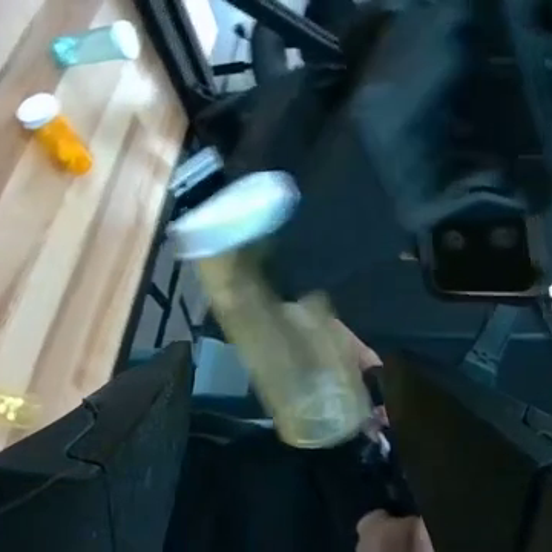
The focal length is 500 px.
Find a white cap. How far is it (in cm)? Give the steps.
Position in the image: (246, 212)
Edges: (176, 241), (296, 187)
Size in pixels = sqrt((296 - 176)^2 + (241 - 187)^2) = 132 px
True size: about 2.9 cm
Depth = focal length * true size / size in pixels = 500 * 2.9 / 132 = 11.0 cm
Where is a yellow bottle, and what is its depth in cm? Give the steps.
Position in the image: (42, 120)
Edges: (27, 98), (90, 167)
Size in pixels = sqrt((90 - 27)^2 + (167 - 98)^2) = 93 px
True size: about 6.5 cm
Depth = focal length * true size / size in pixels = 500 * 6.5 / 93 = 34.9 cm
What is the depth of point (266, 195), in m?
0.105
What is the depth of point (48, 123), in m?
0.348
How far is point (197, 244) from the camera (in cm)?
10.2
